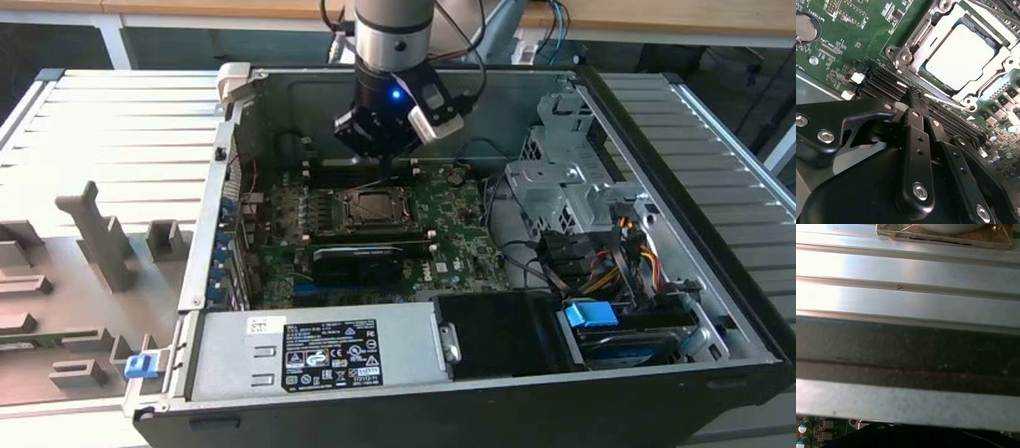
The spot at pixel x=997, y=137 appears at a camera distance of 200 mm.
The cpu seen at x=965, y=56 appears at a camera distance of 146 mm.
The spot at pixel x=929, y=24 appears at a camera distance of 135 mm.
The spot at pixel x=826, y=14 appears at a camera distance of 138 mm.
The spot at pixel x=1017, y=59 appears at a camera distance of 148 mm.
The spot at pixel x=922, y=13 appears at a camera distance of 137 mm.
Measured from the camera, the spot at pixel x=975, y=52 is 144 mm away.
